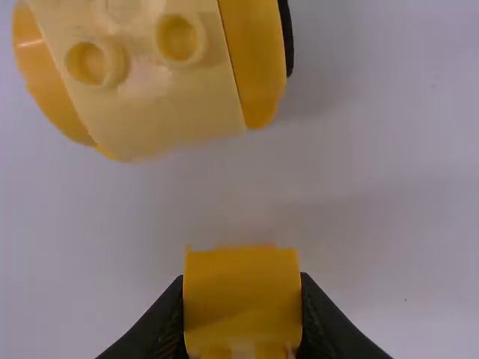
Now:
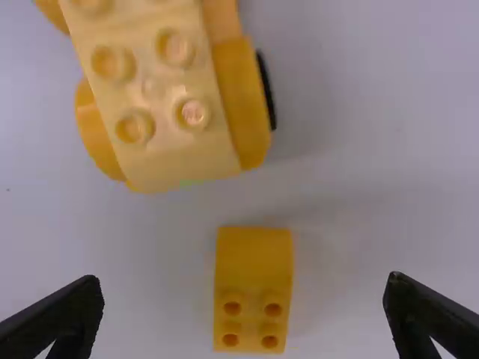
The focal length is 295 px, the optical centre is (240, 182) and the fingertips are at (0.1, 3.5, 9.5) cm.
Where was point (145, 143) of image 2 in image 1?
[115, 86]
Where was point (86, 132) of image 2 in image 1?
[32, 78]
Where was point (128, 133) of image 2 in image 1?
[89, 71]
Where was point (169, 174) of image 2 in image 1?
[152, 129]
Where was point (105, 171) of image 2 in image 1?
[66, 133]
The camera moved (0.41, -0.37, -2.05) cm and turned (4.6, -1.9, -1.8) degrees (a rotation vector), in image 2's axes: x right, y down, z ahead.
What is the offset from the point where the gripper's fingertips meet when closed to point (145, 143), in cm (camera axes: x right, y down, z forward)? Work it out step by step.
In image 1: (115, 86)
Lens distortion: small
With the camera's turn undone = (115, 86) rotated by (-4.6, 1.9, 1.8) degrees = (132, 109)
Shift in y = 109 − 143 = -34 px
Pixels from centre = 109 − 182 = -73 px
Depth = (focal length × move down − pixels from centre × move ahead) ÷ shift = (295 × (-0.37) − (-73) × (-2.05)) ÷ (-34) = (-109.15 − 149.65) ÷ (-34) = -258.8 ÷ (-34) = 7.6 cm
Right of the camera = (x − centre x) × depth ÷ focal length = (145 − 240) × 7.6 ÷ 295 = -2.4 cm
Down from the camera = (y − centre y) × depth ÷ focal length = (143 − 182) × 7.6 ÷ 295 = -1.0 cm
Offset = (right, down, depth) − fingertips = (-2.4, -1.0, 7.6) − (0.1, 3.5, 9.5) = (-2.5, -4.5, -1.9) cm
Between the fingers? no
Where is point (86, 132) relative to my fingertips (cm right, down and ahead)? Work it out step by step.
In image 1: (32, 78)
Lens distortion: small
With the camera's turn undone = (32, 78) rotated by (-4.6, 1.9, 1.8) degrees = (54, 100)
Shift in x = 54 − 86 = -32 px
Pixels from centre = 54 − 240 = -186 px
Depth = (focal length × move right − pixels from centre × move ahead) ÷ shift = (295 × 0.41 − (-186) × (-2.05)) ÷ (-32) = (120.95 − 381.3) ÷ (-32) = -260.35 ÷ (-32) = 8.1 cm
Right of the camera = (x − centre x) × depth ÷ focal length = (86 − 240) × 8.1 ÷ 295 = -4.2 cm
Down from the camera = (y − centre y) × depth ÷ focal length = (132 − 182) × 8.1 ÷ 295 = -1.4 cm
Offset = (right, down, depth) − fingertips = (-4.2, -1.4, 8.1) − (0.1, 3.5, 9.5) = (-4.3, -4.9, -1.4) cm
Between the fingers? no
